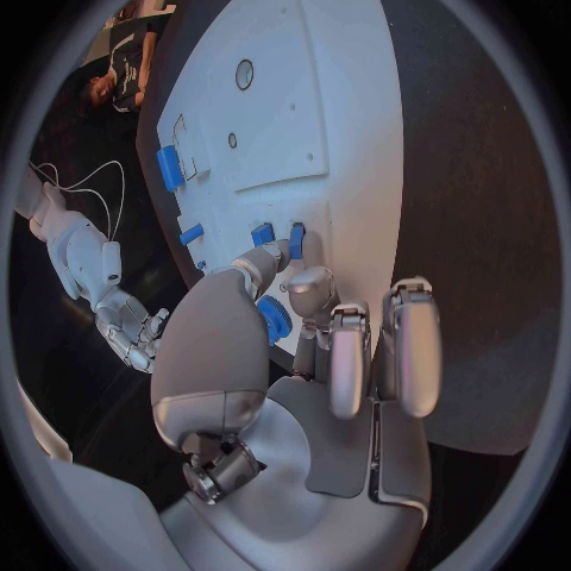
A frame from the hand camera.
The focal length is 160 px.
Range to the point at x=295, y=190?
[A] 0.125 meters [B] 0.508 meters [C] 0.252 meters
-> [A]
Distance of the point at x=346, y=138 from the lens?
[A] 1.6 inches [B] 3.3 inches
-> [B]
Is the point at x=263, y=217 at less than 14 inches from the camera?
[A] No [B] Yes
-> [B]
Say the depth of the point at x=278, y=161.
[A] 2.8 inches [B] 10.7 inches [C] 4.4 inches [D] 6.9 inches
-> [C]
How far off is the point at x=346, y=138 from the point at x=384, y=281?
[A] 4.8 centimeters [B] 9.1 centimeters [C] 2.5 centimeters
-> [B]
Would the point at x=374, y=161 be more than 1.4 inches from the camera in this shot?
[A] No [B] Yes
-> [B]
